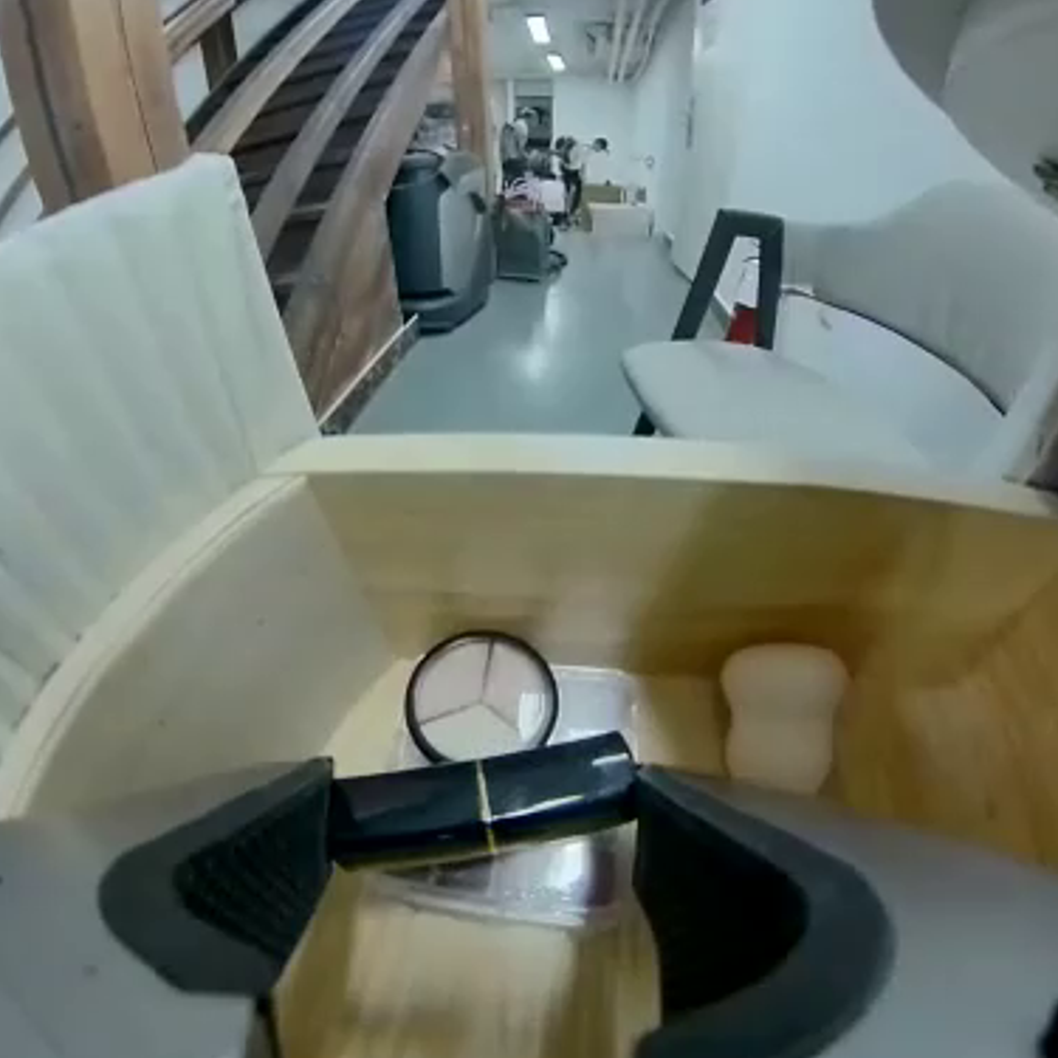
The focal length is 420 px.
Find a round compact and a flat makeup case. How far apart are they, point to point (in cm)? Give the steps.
Round compact: at (478, 698), depth: about 12.7 cm
Flat makeup case: at (562, 876), depth: about 11.3 cm
Difference in the image plane: about 6.1 cm
Depth difference = 12.7 - 11.3 = 1.4 cm
Straight-line distance = sqrt(difference in the image plane^2 + depth difference^2) = sqrt(6.1^2 + 1.4^2) = 6.3 cm
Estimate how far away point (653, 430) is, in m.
0.69
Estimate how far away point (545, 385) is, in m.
1.40
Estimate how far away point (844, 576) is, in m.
0.10
